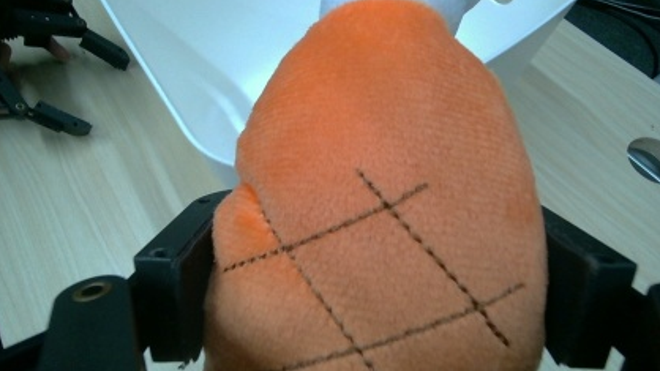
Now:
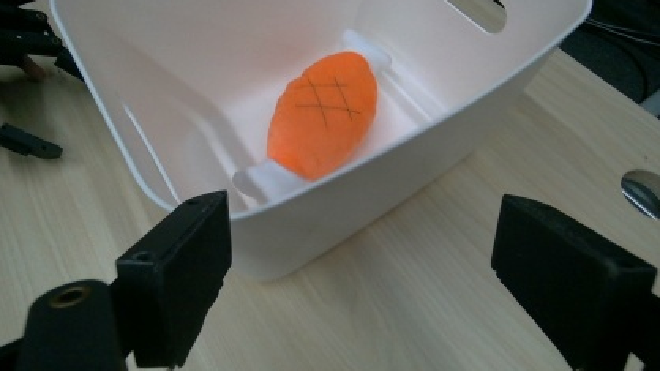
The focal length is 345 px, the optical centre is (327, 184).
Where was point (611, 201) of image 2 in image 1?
[618, 168]
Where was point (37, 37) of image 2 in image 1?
[63, 18]
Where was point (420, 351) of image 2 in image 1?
hidden
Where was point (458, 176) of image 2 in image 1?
hidden
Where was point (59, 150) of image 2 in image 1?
[88, 127]
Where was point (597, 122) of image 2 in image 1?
[605, 93]
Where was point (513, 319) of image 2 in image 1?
hidden
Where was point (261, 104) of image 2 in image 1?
hidden
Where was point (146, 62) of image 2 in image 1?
[171, 38]
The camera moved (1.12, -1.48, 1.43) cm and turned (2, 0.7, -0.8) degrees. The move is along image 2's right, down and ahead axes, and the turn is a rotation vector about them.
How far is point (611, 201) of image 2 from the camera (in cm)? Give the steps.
In image 1: (618, 168)
Lens distortion: small
Corrected for the turn = (618, 168) rotated by (-2, -0.7, 0.8) degrees = (611, 184)
Disparity in y = 184 - 201 = -17 px
Pixels from centre = 184 - 184 = 0 px
Depth = (focal length * move down - pixels from centre * move ahead) / disparity = (345 * (-1.48) - 0 * 1.43) / (-17) = (-510.6 - 0) / (-17) = -510.6 / (-17) = 30.0 cm
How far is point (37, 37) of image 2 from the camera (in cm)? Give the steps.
In image 1: (63, 18)
Lens distortion: small
Corrected for the turn = (63, 18) rotated by (-2, -0.7, 0.8) degrees = (63, 27)
Disparity in x = 63 - 37 = 26 px
Pixels from centre = 63 - 327 = -264 px
Depth = (focal length * move right - pixels from centre * move ahead) / disparity = (345 * 1.12 - (-264) * 1.43) / 26 = (386.4 - (-377.52)) / 26 = 763.92 / 26 = 29.4 cm
